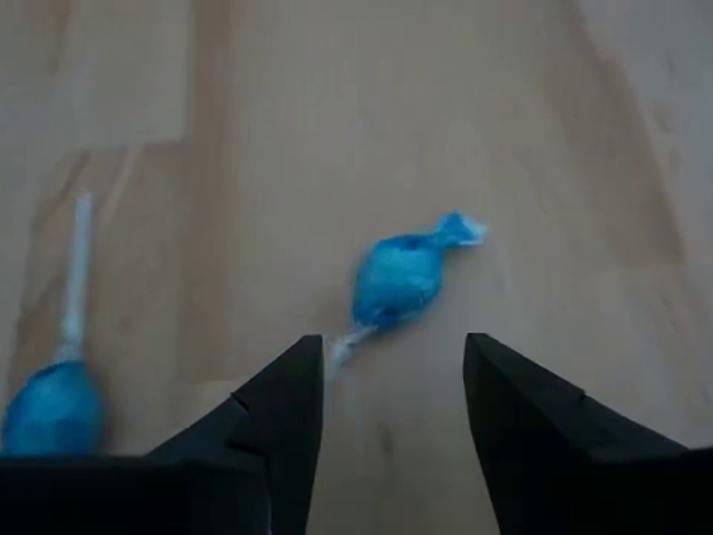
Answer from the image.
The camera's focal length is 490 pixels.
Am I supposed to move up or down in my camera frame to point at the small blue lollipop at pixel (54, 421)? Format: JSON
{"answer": "down"}

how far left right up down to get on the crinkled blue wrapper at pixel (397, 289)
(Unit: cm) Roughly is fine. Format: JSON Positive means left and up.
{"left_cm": 0, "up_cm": 1}

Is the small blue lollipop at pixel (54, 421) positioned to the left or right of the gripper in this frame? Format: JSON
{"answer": "left"}

